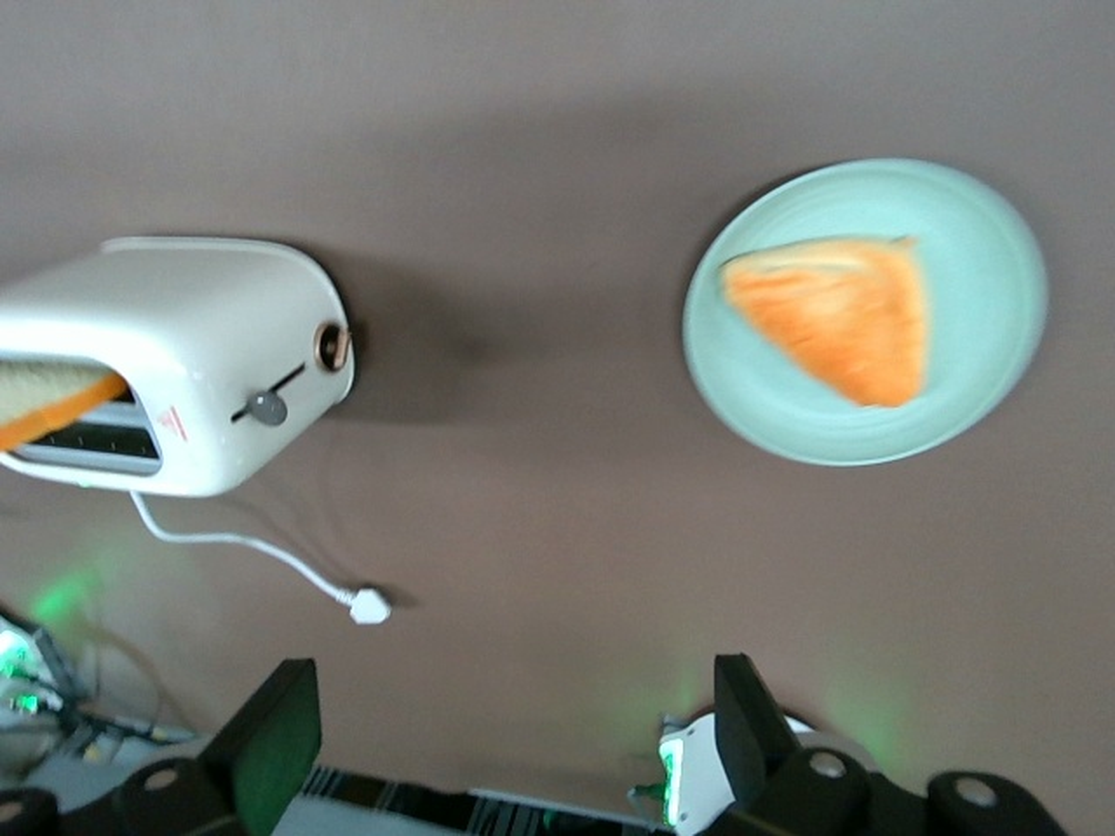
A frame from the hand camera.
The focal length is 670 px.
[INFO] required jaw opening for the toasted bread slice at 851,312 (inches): 4.1
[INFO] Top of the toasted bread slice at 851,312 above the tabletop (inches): 1.7
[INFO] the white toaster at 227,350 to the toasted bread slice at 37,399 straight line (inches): 4.1
